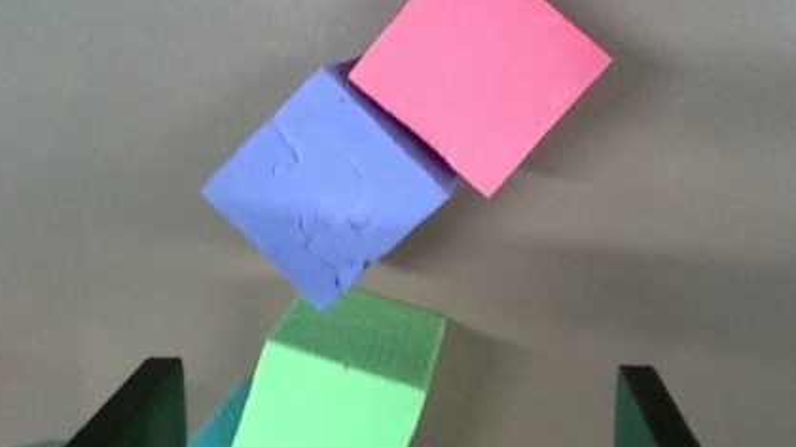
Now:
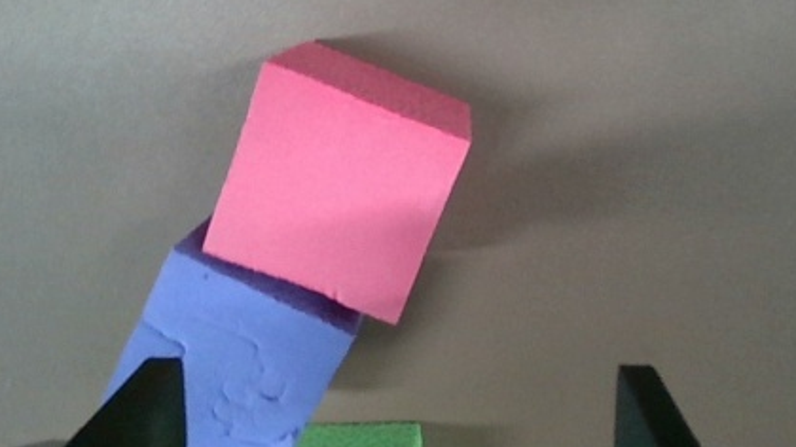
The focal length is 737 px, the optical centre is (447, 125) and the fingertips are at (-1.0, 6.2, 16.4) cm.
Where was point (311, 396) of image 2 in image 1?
[390, 238]
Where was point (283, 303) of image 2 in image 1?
[398, 147]
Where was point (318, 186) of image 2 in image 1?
[468, 54]
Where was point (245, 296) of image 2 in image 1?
[368, 129]
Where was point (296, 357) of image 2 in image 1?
[392, 197]
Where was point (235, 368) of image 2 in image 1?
[336, 190]
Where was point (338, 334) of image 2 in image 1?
[435, 189]
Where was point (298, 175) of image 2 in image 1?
[455, 39]
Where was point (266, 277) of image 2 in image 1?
[392, 119]
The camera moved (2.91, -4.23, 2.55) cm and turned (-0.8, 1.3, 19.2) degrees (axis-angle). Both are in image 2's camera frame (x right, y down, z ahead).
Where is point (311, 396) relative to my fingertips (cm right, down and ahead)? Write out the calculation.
Same point in image 1: (390, 238)
Lens distortion: small
Without the rotation = (390, 238) rotated by (0.8, -1.3, -19.2) degrees = (412, 243)
Parallax in y = 243 - 396 = -153 px
Pixels from centre = 243 - 125 = 118 px
Depth = (focal length * move down - pixels from centre * move ahead) / parallax = (737 * (-4.23) - 118 * 2.55) / (-153) = (-3117.51 - 300.9) / (-153) = -3418.41 / (-153) = 22.3 cm
Right of the camera = (x - centre x) * depth / focal length = (311 - 447) * 22.3 / 737 = -4.1 cm
Down from the camera = (y - centre y) * depth / focal length = (396 - 125) * 22.3 / 737 = 8.2 cm
Offset = (right, down, depth) - fingertips = (-4.1, 8.2, 22.3) - (-1.0, 6.2, 16.4) = (-3.1, 2.0, 5.9) cm
If I closed now, would that point be between the fingertips? no
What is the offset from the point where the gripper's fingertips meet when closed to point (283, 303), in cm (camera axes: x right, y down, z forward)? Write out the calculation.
Same point in image 1: (398, 147)
Lens distortion: small
Without the rotation = (398, 147) rotated by (0.8, -1.3, -19.2) degrees = (390, 155)
Parallax in y = 155 - 303 = -148 px
Pixels from centre = 155 - 125 = 30 px
Depth = (focal length * move down - pixels from centre * move ahead) / parallax = (737 * (-4.23) - 30 * 2.55) / (-148) = (-3117.51 - 76.5) / (-148) = -3194.01 / (-148) = 21.6 cm
Right of the camera = (x - centre x) * depth / focal length = (283 - 447) * 21.6 / 737 = -4.8 cm
Down from the camera = (y - centre y) * depth / focal length = (303 - 125) * 21.6 / 737 = 5.2 cm
Offset = (right, down, depth) - fingertips = (-4.8, 5.2, 21.6) - (-1.0, 6.2, 16.4) = (-3.8, -1.0, 5.2) cm
If I closed now, would that point be between the fingertips? no
